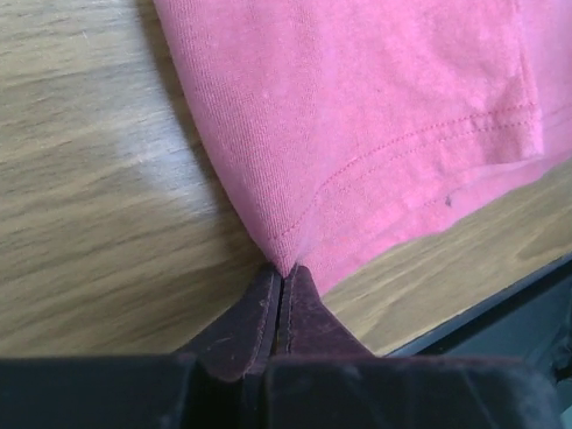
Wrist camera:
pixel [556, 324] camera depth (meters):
0.286
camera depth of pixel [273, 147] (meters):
0.134
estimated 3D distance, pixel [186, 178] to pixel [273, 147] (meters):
0.026
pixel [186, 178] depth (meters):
0.133
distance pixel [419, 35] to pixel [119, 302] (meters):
0.132
